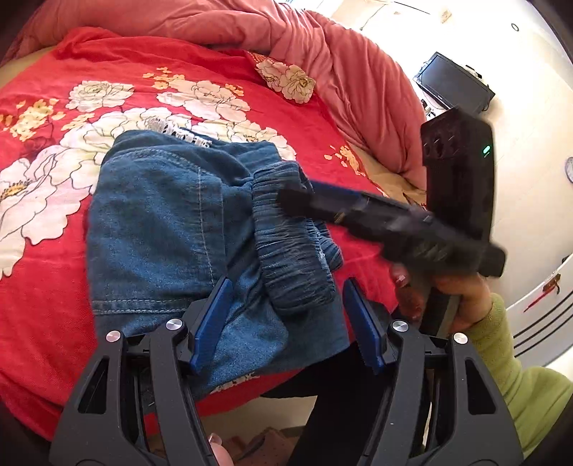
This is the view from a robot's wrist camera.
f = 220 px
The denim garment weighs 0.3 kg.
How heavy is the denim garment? The denim garment weighs 0.3 kg.
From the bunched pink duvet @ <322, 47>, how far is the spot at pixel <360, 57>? 0.119 m
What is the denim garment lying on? A red sheet with flowers
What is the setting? It is a bedroom, with a bed covered in a red floral sheet.
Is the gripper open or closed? The gripper is open.
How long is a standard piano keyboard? A standard 88-key piano keyboard is about 1.2 metres long.
